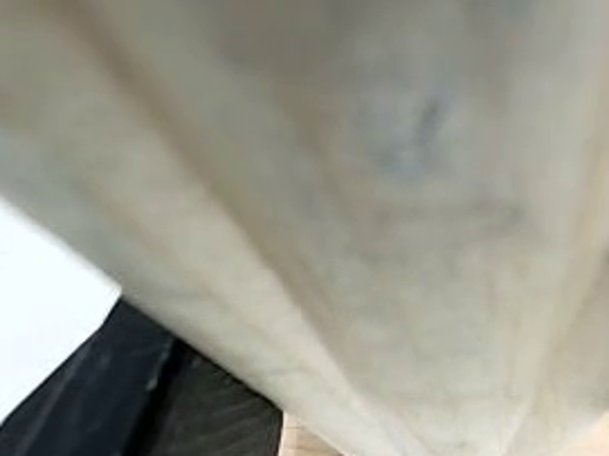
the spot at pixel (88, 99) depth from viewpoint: 1.9 in
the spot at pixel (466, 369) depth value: 2.6 in
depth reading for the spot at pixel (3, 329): 7.8 in
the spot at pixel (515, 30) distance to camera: 1.5 in
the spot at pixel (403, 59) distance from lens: 1.6 in
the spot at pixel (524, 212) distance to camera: 2.0 in
